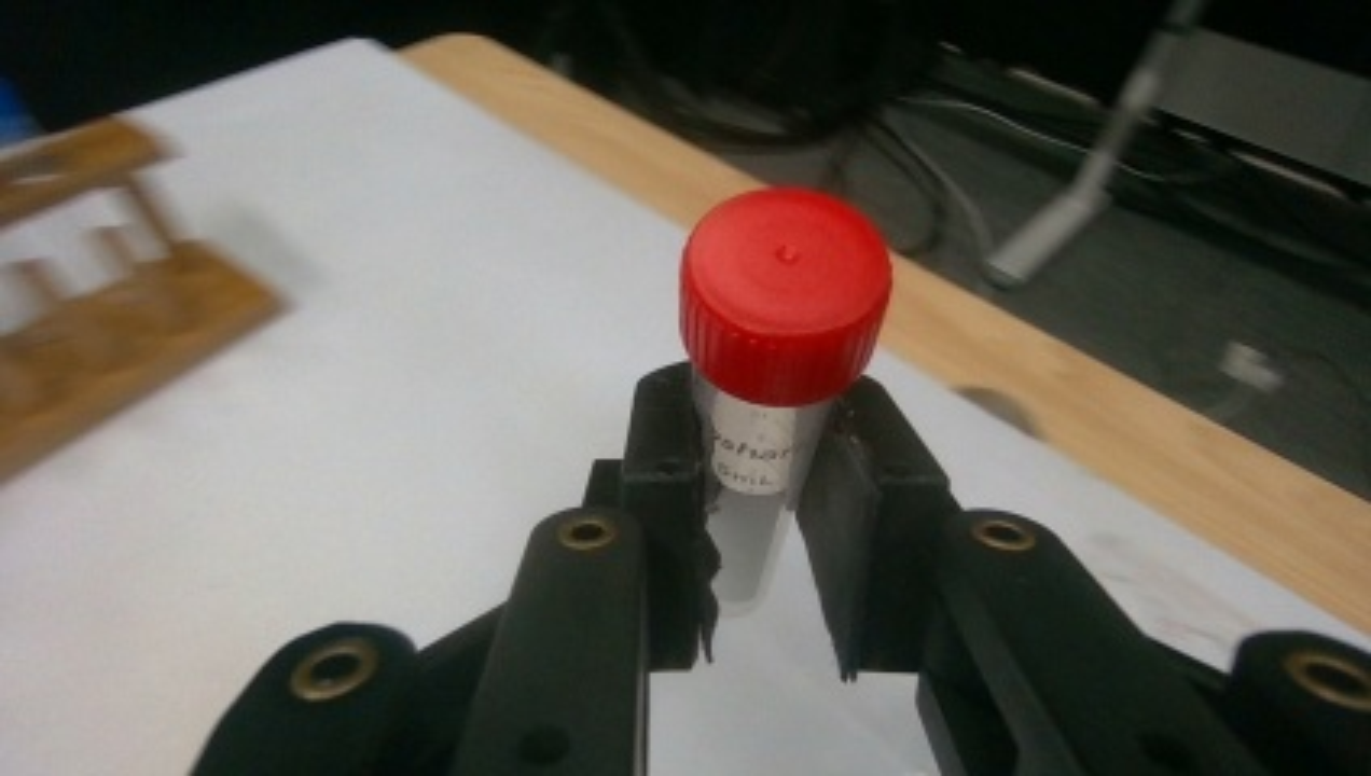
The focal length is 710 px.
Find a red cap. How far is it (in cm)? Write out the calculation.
Pixel: (787, 260)
Endpoints: (787, 189), (787, 405)
Size in pixels = 405 - 189 = 216 px
Physical size ≈ 2.3 cm
Depth = focal length × physical size / size in pixels = 710 × 2.3 / 216 = 7.6 cm
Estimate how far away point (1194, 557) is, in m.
0.289
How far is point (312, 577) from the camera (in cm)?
26.6
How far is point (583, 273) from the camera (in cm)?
38.7
